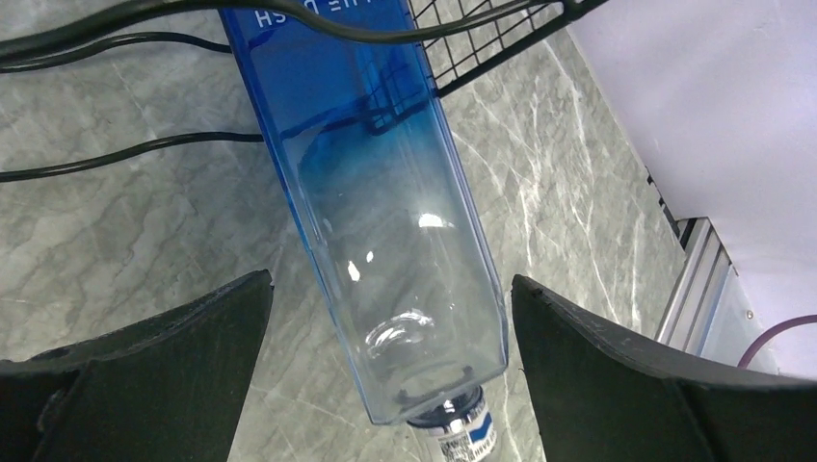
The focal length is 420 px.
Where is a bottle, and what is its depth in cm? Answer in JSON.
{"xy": [341, 91], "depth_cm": 13.5}
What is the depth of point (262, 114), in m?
0.129
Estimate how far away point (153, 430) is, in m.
0.081
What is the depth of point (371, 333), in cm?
13.9
